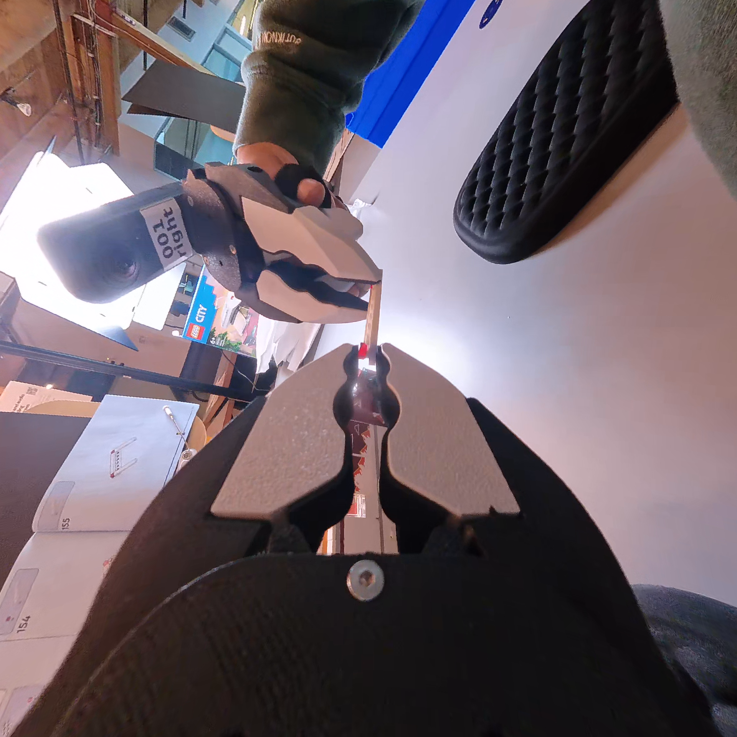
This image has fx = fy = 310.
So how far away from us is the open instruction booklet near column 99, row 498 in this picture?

I'd estimate 372 millimeters.

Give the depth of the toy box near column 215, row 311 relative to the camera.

Maybe 690 millimeters.

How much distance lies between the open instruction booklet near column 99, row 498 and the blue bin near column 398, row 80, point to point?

About 761 millimeters apart.

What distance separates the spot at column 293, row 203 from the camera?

Maybe 165 millimeters.

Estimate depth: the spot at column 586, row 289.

The spot at column 586, row 289 sits about 184 millimeters away.

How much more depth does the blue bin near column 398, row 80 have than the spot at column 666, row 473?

by 390 millimeters

